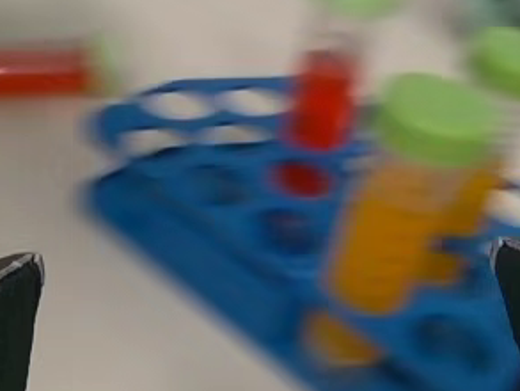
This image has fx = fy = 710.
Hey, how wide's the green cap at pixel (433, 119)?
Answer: 3.0 cm.
